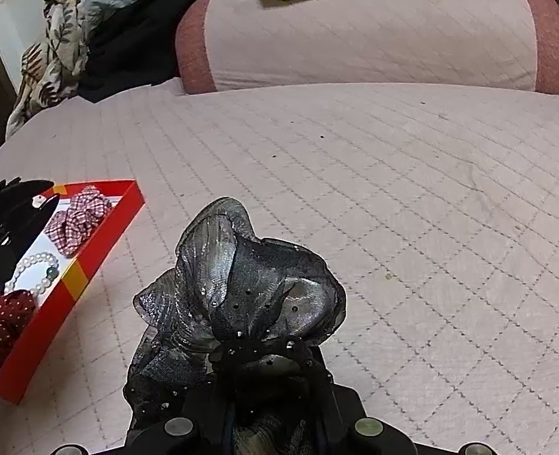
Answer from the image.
depth from camera for the grey organza bow clip at <238, 292>
[centimetres] Format: JSON
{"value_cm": 10.3}

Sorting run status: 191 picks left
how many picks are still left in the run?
191 picks

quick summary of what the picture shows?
A sheer black bow-like accessory is in front of the camera over a pale quilted cover, with a red and yellow edged box of accessories at the left and a cushion and dark cloth at the back.

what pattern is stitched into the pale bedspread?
It has a quilted diamond grid pattern.

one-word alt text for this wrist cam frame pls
Accessories

